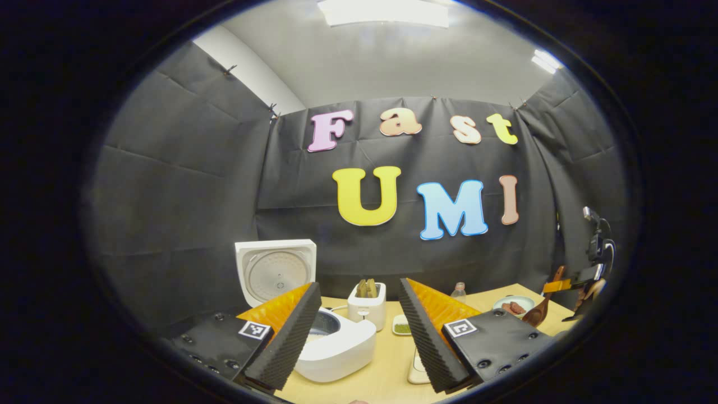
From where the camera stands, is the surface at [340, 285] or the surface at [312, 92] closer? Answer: surface at [340, 285]
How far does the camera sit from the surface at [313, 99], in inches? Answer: 103.6
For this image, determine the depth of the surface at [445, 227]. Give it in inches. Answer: 32.0
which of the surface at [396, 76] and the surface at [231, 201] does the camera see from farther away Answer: surface at [396, 76]
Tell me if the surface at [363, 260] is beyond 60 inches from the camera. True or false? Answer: False.
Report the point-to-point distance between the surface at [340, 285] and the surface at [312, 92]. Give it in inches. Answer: 124.1
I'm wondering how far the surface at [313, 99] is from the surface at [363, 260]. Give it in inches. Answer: 123.8
